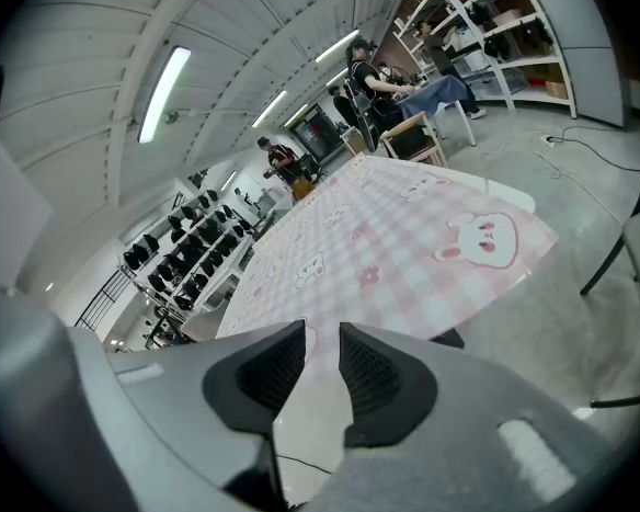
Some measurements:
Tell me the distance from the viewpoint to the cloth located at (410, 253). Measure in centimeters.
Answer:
18.5 cm
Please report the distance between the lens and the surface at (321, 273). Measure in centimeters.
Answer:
30.1 cm
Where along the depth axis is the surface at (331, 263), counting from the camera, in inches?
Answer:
11.8 in
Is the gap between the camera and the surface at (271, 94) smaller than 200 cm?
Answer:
no
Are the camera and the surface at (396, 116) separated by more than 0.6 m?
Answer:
yes
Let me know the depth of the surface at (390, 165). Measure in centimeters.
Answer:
39.2 cm
